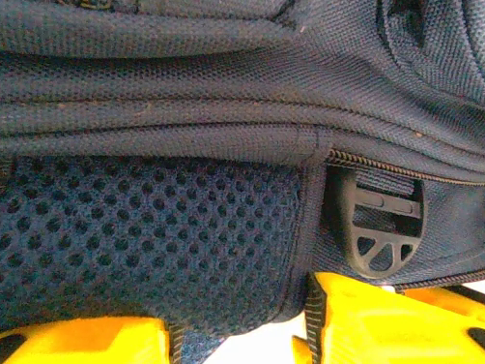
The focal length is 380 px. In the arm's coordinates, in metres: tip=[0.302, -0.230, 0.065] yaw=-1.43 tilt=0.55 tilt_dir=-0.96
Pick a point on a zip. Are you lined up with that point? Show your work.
Zip: at (338, 158)
Spot straight below the gripper: (245, 292)
Gap right in the picture ≈ 0.022 m
Gap up in the picture ≈ 0.033 m
Picture right, in the arm's axes = (cos(yaw), sin(yaw)) = (cos(-1.43), sin(-1.43)) = (0.140, -0.990)
Picture up, in the arm's axes = (-sin(yaw), cos(yaw)) = (0.990, 0.140)
Move = gap right × picture right + gap up × picture up = 0.022 × (0.140, -0.990) + 0.033 × (0.990, 0.140) = (0.036, -0.017) m
Goal = tip + move = (0.302, -0.230) + (0.036, -0.017) = (0.338, -0.247) m
Length of the move = √(0.036² + (-0.017)²) = 0.040 m
Lined up (within 0.02 m)? 0.040 ≥ 0.02, so no
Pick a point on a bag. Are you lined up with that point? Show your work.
Bag: at (212, 111)
Spot straight below the gripper: (245, 292)
Gap right in the picture ≈ -0.011 m
Gap up in the picture ≈ 0.046 m
Picture right, in the arm's axes = (cos(yaw), sin(yaw)) = (cos(-1.43), sin(-1.43)) = (0.140, -0.990)
Picture up, in the arm's axes = (-sin(yaw), cos(yaw)) = (0.990, 0.140)
Move = gap right × picture right + gap up × picture up = -0.011 × (0.140, -0.990) + 0.046 × (0.990, 0.140) = (0.044, 0.017) m
Goal = tip + move = (0.302, -0.230) + (0.044, 0.017) = (0.346, -0.213) m
Length of the move = √(0.044² + 0.017²) = 0.047 m
Lined up (within 0.02 m)? 0.047 ≥ 0.02, so no
